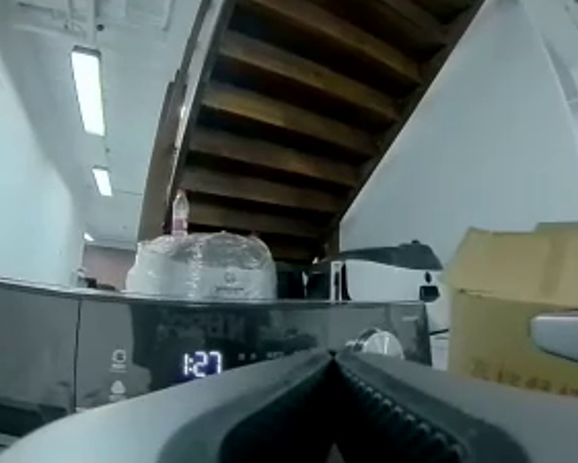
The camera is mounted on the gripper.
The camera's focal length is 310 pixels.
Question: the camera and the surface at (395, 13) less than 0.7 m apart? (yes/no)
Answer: No

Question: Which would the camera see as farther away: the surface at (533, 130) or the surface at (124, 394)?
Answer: The surface at (533, 130)

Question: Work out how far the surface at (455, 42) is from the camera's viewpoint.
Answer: 1.42 m

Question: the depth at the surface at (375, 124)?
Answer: 1.88 m

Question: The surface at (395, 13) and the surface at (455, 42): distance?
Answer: 0.42 m

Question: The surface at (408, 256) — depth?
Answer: 1.34 m

